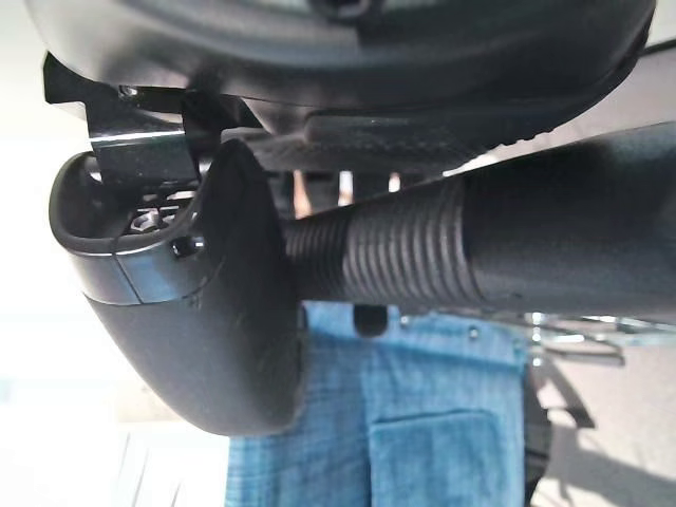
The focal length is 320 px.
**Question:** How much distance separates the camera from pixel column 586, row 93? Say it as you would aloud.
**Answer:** Seven centimetres.

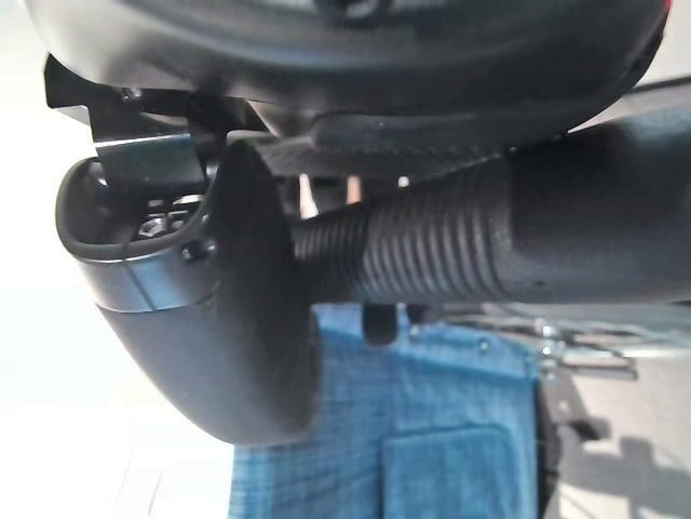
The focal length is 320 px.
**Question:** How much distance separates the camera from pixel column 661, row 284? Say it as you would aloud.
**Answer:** Seven centimetres.

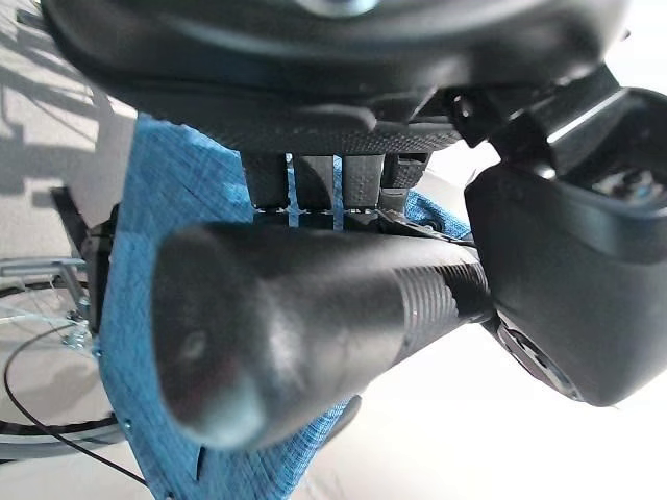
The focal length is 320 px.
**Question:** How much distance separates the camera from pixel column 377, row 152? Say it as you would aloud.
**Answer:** Eight centimetres.

